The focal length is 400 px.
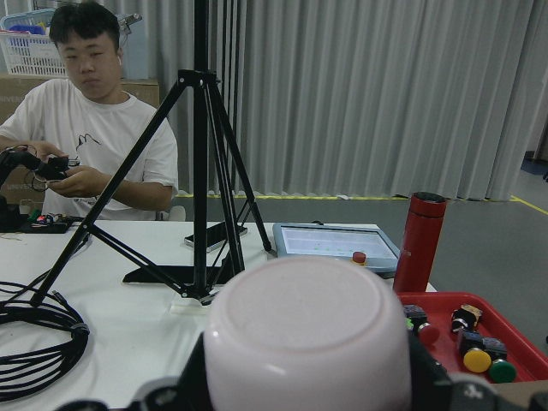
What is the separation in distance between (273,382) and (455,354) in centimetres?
66.2

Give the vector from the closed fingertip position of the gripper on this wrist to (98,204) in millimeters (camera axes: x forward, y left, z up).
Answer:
(477, 296, 60)

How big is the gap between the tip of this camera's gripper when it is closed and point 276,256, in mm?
779

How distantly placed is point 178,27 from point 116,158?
6.393ft

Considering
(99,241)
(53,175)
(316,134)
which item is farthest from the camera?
(316,134)

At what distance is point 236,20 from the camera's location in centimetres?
295.3

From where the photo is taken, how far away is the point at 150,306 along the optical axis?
72.7 centimetres

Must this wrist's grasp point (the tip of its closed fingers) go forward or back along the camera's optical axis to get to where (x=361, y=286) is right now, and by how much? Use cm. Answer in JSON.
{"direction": "back", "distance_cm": 4.4}

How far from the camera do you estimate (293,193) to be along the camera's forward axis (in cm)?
354.8

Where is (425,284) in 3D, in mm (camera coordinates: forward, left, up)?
(770, -290, -153)

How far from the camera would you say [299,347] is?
3.77 inches

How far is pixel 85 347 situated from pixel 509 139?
13.118ft

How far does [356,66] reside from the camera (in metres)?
3.24

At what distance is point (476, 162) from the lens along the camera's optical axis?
3692mm

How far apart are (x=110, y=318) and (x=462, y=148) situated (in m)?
3.62

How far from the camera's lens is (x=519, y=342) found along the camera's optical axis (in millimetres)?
649

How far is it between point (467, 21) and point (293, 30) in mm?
1455

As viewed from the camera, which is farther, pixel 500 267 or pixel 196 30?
pixel 500 267

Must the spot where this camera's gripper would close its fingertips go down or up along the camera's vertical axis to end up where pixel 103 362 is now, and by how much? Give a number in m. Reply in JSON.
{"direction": "down", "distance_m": 0.176}

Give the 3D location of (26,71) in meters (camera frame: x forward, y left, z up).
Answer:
(2.204, 1.385, 0.746)

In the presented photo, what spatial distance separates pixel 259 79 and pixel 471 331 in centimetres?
282.4

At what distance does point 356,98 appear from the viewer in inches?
131.15

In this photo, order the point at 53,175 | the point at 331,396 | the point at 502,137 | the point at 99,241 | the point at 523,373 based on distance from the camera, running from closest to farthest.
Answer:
the point at 331,396 → the point at 523,373 → the point at 99,241 → the point at 53,175 → the point at 502,137

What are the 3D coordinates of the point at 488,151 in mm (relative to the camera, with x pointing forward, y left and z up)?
(3673, -1964, 503)

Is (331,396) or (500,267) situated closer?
(331,396)

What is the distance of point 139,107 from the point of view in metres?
1.39

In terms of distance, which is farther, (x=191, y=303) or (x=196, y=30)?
(x=191, y=303)
